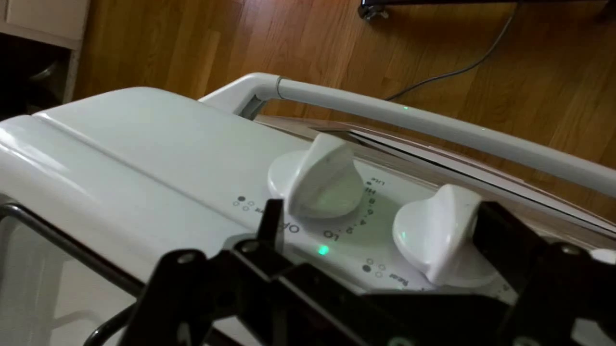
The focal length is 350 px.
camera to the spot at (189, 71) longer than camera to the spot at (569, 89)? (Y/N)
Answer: Y
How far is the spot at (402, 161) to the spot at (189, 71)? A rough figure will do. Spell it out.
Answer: one hundred thirteen centimetres
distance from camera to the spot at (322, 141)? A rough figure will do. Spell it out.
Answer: eighteen centimetres
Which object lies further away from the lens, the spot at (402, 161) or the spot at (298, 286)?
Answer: the spot at (402, 161)
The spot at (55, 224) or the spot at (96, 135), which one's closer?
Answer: the spot at (55, 224)
